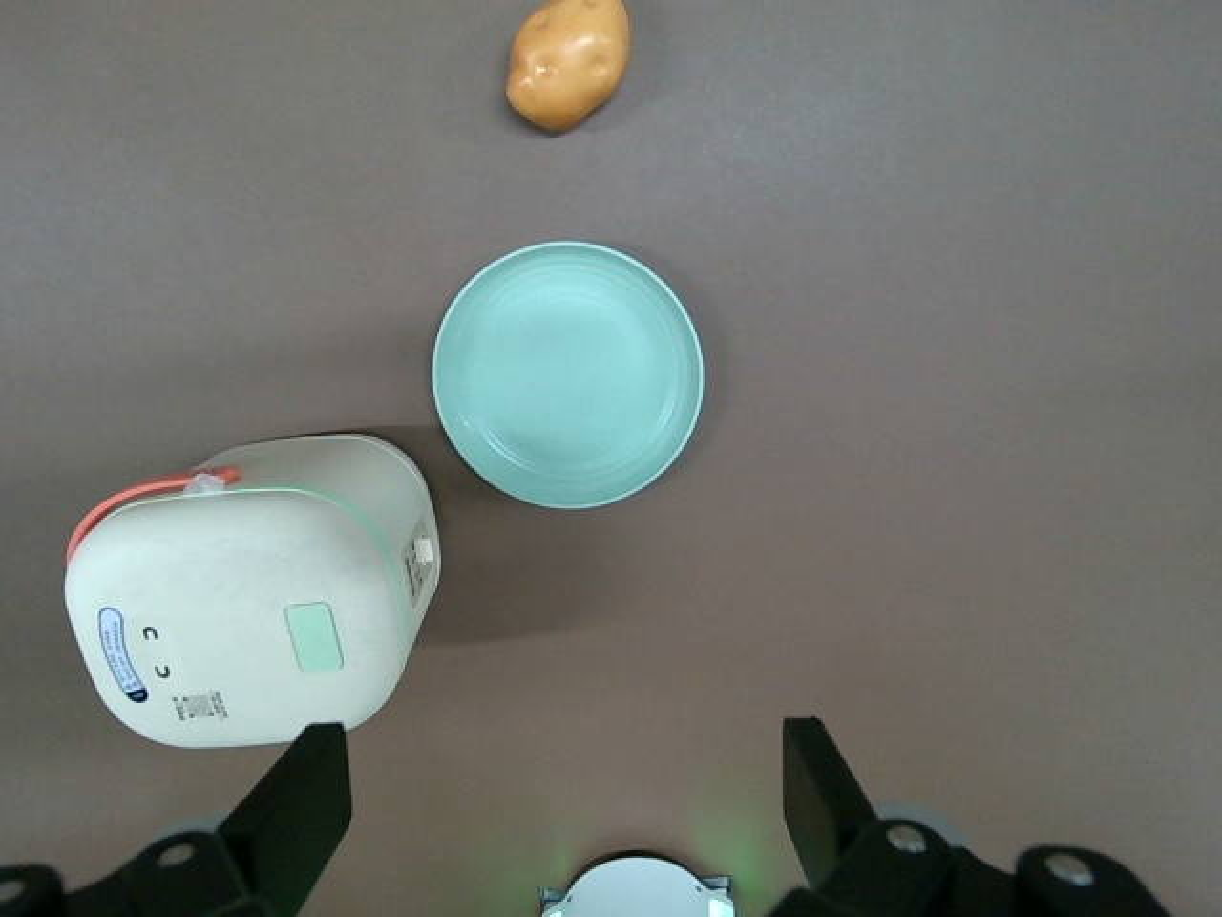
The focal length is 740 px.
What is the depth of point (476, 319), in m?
0.542
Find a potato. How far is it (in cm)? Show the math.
Location: (566, 62)
Edges: (508, 65), (627, 65)
Apparent span = 627 - 508 = 119 px
Real span ~ 7.6 cm
Depth = focal length * real span / apparent span = 740 * 7.6 / 119 = 47.3 cm
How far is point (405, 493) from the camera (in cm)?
52.1
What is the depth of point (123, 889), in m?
0.089
